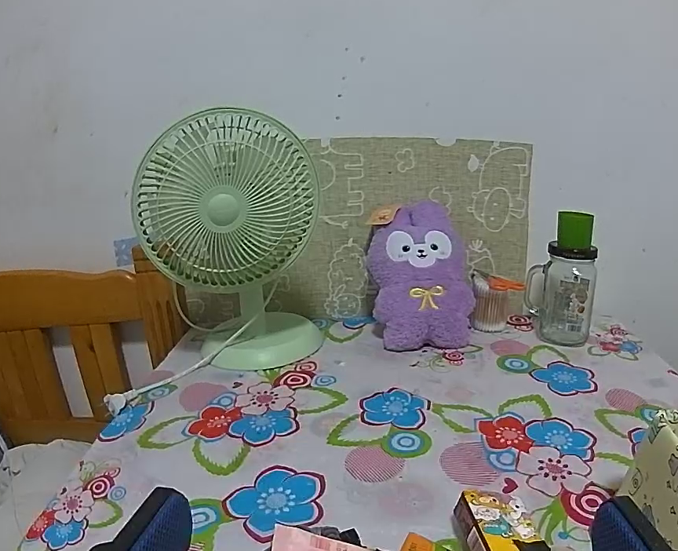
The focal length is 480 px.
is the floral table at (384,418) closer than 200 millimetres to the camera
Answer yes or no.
no
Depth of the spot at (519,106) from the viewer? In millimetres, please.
Depth: 691 millimetres.
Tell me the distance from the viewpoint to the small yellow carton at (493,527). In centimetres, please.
Close to 26.9 centimetres.
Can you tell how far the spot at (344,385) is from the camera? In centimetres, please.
That's 55.4 centimetres.
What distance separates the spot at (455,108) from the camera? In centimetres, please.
The spot at (455,108) sits about 70.0 centimetres away.
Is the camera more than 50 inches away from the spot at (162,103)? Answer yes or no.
no
